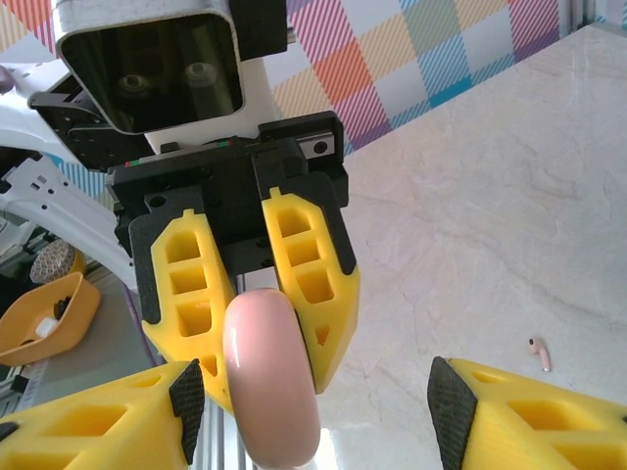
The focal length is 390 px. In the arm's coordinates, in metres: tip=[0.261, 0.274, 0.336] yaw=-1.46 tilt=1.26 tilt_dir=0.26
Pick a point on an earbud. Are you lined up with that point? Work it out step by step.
Earbud: pixel (536, 345)
Spot straight below the gripper: (324, 389)
Gap right in the picture ≈ 0.094 m
Gap up in the picture ≈ 0.147 m
Picture right, in the arm's axes = (cos(yaw), sin(yaw)) = (cos(-1.46), sin(-1.46)) = (0.111, -0.994)
Picture up, in the arm's axes = (-sin(yaw), cos(yaw)) = (0.994, 0.111)
Move = gap right × picture right + gap up × picture up = 0.094 × (0.111, -0.994) + 0.147 × (0.994, 0.111) = (0.157, -0.077) m
Target = tip + move = (0.261, 0.274) + (0.157, -0.077) = (0.418, 0.197) m
Distance to move = √(0.157² + (-0.077)²) = 0.175 m
Lined up (within 0.02 m)? 0.175 ≥ 0.02, so no
